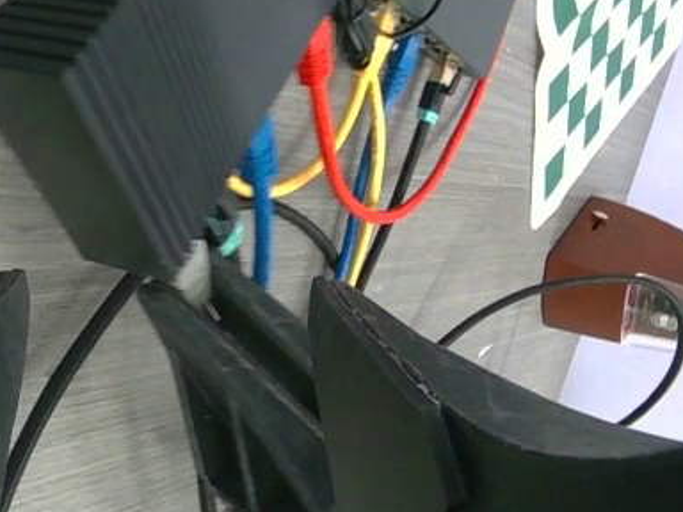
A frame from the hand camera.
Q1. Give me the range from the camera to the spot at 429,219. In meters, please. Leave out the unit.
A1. 0.497

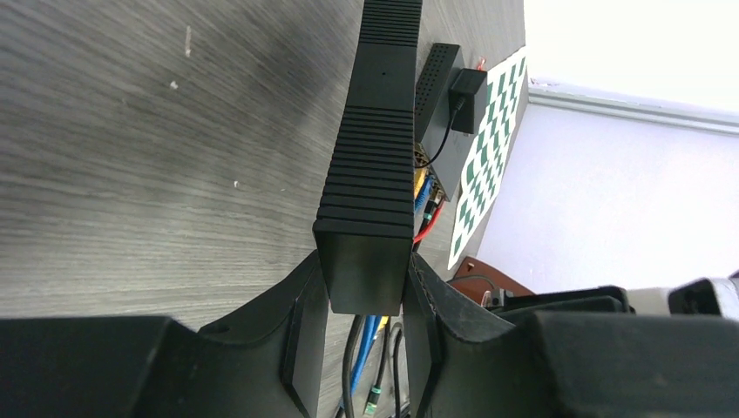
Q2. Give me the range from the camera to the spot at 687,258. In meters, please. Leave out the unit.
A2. 0.766

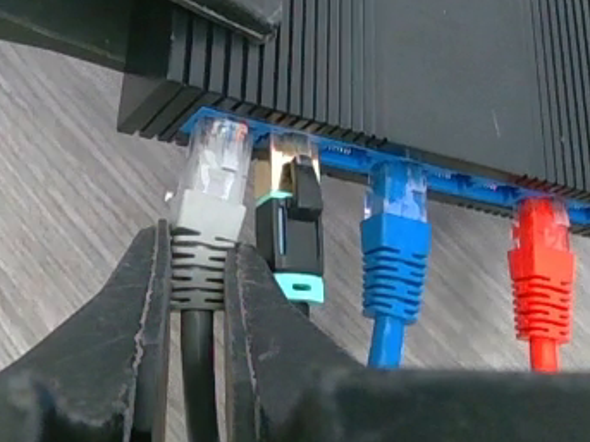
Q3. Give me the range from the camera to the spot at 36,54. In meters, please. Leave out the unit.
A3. 0.249

